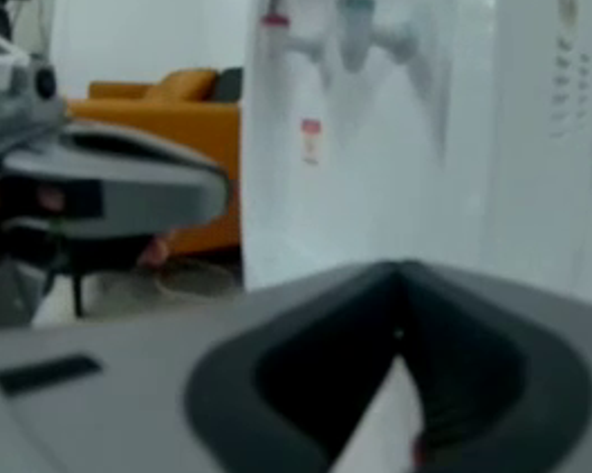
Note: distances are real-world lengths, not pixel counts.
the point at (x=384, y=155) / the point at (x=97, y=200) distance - 18 cm
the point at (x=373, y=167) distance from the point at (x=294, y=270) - 15 cm
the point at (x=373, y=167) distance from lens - 25 cm
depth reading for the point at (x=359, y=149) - 26 cm
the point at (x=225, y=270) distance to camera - 120 cm
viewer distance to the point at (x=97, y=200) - 15 cm
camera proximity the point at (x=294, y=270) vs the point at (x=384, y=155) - The point at (x=384, y=155)
